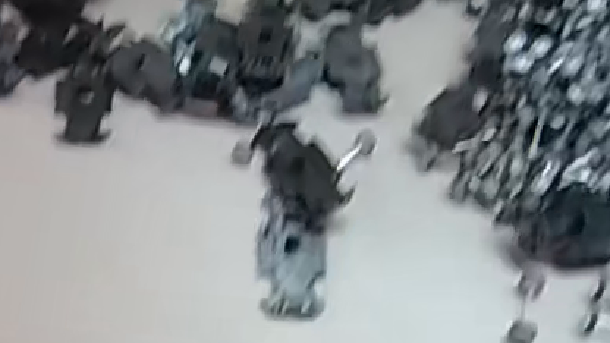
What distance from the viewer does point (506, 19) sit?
492 millimetres

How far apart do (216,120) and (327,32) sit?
0.09 meters

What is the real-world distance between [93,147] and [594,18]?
0.28m

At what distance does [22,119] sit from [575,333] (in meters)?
0.28

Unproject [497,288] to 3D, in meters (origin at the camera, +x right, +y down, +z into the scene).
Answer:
(0.086, 0.053, 0.394)

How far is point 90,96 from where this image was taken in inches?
16.98

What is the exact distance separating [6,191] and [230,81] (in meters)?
0.12

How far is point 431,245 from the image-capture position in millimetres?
401

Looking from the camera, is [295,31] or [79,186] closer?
[79,186]

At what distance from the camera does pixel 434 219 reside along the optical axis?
1.352 ft

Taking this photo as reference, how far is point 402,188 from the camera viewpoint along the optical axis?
421 mm

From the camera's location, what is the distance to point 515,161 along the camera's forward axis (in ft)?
1.37

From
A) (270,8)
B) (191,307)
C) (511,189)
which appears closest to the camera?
(191,307)

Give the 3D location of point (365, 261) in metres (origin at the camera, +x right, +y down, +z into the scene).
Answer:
(0.027, 0.041, 0.389)

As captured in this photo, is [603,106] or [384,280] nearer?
[384,280]

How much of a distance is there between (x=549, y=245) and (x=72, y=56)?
259mm

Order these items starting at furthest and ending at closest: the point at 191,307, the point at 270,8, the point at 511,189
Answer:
1. the point at 270,8
2. the point at 511,189
3. the point at 191,307

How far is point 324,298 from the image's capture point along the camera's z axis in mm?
377

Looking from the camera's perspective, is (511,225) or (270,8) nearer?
(511,225)

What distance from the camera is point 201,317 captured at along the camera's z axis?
0.38 m

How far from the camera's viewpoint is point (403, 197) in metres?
0.42

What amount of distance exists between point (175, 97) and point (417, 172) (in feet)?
0.42

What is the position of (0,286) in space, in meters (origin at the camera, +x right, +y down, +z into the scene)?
(-0.136, 0.051, 0.366)
